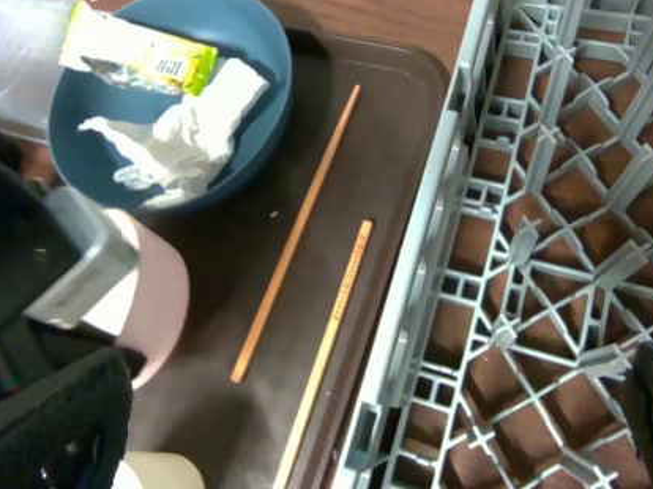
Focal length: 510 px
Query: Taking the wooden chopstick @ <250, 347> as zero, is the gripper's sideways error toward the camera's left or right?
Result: right
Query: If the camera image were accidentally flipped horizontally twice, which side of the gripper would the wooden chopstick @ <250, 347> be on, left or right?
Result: left
